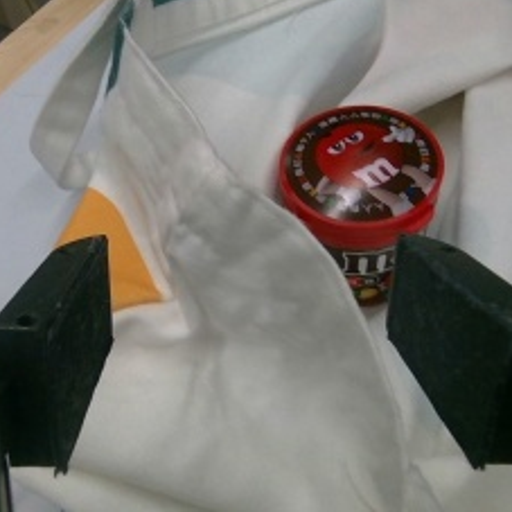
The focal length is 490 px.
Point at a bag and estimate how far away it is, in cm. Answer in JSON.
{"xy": [262, 411], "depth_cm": 16.6}
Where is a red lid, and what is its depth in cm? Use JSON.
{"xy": [362, 156], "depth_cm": 19.4}
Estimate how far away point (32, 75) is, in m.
0.402
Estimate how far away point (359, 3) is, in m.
0.282
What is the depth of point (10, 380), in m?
0.069
